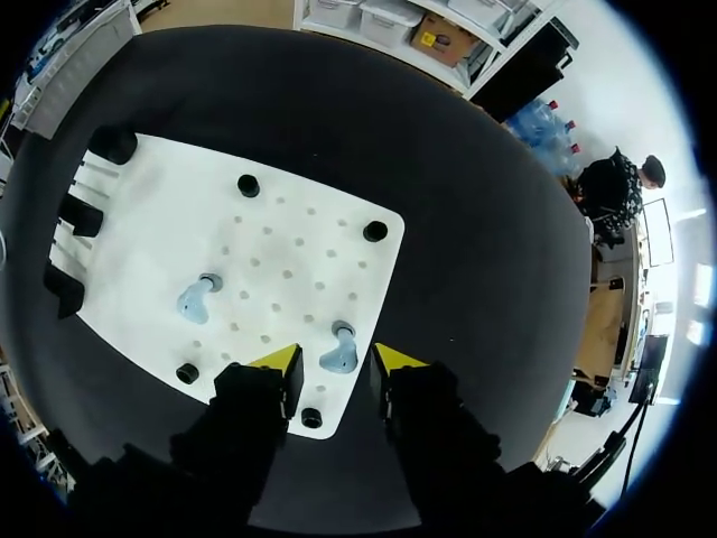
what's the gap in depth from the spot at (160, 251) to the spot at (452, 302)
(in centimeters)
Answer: 4.1 cm
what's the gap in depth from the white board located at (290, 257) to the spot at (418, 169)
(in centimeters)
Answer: 3.1 cm
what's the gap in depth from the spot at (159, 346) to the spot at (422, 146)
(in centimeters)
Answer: 5.8 cm
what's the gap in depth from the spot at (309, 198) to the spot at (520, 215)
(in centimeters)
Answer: 4.5 cm
